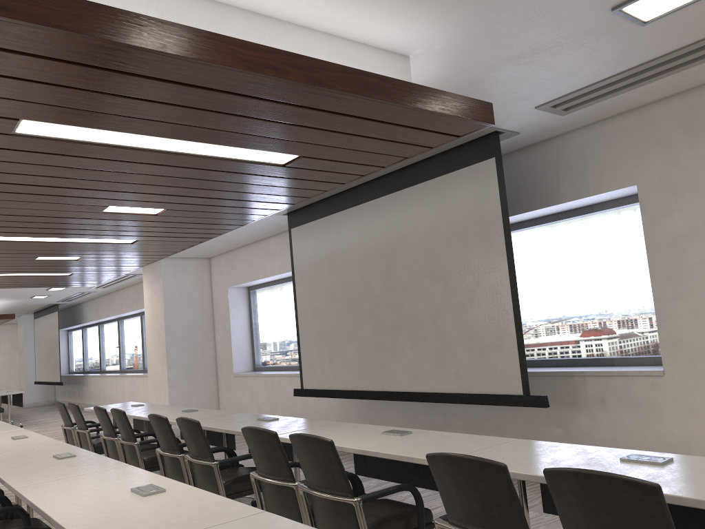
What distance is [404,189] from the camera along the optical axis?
5.85 metres

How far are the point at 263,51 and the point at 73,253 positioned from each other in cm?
461

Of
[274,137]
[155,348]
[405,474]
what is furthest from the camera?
[155,348]

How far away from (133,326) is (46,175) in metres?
12.3

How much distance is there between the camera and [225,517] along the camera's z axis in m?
2.20

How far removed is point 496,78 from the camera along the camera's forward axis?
12.8 ft

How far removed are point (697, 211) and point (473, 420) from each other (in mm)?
2820

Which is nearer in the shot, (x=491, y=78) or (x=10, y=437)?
(x=491, y=78)

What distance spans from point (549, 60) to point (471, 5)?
37.0 inches

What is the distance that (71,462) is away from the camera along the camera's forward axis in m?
3.67

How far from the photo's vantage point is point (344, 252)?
260 inches

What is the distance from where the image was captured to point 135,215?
4.80 metres

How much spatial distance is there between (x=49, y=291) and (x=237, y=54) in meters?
12.8

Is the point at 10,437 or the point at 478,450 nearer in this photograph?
the point at 478,450

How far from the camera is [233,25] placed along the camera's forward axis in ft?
9.10

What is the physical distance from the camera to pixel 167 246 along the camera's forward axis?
6372 millimetres

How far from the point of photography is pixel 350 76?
2.74m

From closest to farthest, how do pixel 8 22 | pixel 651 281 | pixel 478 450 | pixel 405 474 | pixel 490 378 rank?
pixel 8 22
pixel 478 450
pixel 405 474
pixel 651 281
pixel 490 378

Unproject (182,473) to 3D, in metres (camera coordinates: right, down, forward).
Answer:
(-1.24, 1.52, 4.46)

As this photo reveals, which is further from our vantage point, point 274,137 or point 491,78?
point 491,78

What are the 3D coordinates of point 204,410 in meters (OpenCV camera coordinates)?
(-1.46, 1.43, 6.01)

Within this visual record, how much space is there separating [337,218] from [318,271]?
0.69 m

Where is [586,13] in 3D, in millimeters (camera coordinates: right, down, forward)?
(1208, -1298, 3155)
